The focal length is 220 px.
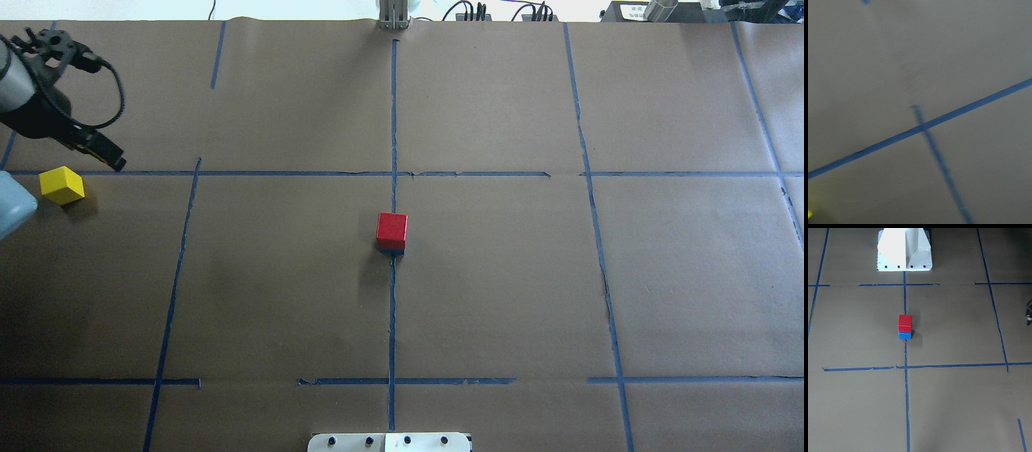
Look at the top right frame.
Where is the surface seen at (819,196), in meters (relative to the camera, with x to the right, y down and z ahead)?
(-0.149, 0.125, 0.321)

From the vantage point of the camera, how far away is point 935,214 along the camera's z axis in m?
0.319

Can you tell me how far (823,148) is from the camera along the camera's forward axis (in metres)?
0.324

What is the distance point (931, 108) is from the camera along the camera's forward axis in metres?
0.328

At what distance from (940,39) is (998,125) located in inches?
6.20

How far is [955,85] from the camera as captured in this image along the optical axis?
1.081 feet

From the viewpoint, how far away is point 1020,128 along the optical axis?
12.74 inches

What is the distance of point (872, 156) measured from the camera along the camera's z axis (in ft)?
1.058

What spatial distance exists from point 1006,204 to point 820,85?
32.9 centimetres

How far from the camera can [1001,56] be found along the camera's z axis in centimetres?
33.0

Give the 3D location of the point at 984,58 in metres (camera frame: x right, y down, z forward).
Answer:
(0.098, -0.083, 0.332)

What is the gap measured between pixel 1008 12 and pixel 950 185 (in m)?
0.278

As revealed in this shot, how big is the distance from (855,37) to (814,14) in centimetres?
7.0

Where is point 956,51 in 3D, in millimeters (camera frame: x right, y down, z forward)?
(55, -93, 331)

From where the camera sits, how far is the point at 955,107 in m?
0.329

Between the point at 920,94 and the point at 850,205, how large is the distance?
7.61 inches

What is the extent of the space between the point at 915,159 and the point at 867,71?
0.151 meters

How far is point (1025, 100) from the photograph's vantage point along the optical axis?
32.5 cm
